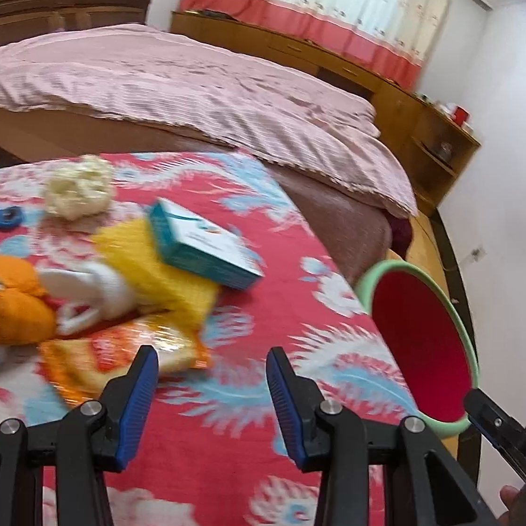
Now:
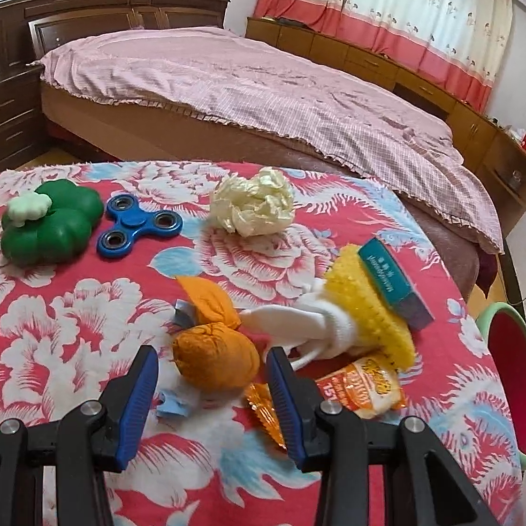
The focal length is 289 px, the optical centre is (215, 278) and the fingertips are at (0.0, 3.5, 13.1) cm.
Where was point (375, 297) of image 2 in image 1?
[145, 253]
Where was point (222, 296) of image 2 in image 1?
[26, 268]
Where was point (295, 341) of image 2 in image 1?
[76, 301]
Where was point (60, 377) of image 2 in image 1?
out of view
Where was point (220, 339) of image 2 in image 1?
[4, 299]
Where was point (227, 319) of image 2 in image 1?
[22, 285]
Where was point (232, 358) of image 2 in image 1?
[12, 315]
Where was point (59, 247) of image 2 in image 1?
out of view
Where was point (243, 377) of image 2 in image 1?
[30, 333]
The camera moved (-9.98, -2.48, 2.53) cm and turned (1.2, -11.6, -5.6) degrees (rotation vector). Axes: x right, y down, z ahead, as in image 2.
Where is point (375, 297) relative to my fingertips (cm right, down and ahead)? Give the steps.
In image 1: (145, 253)
Lens distortion: too large to triangulate
Estimated depth ≈ 15.3 cm
Right of the camera ≈ 9.5 cm
Down from the camera ≈ 1.1 cm
From the fingertips = (right, down, depth) - fingertips = (9.5, 1.1, 15.3) - (0.0, 3.5, 13.1) = (9.5, -2.4, 2.2) cm
Between the fingers? no
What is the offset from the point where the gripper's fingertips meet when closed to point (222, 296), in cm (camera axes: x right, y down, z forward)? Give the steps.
In image 1: (26, 268)
Lens distortion: too large to triangulate
Estimated depth ≈ 16.4 cm
Right of the camera = (x - centre x) · depth / focal length = (222 - 215) · 16.4 / 289 = 0.4 cm
Down from the camera = (y - centre y) · depth / focal length = (296 - 278) · 16.4 / 289 = 1.0 cm
From the fingertips = (right, down, depth) - fingertips = (0.4, 1.0, 16.4) - (0.0, 3.5, 13.1) = (0.4, -2.5, 3.3) cm
Between the fingers? no
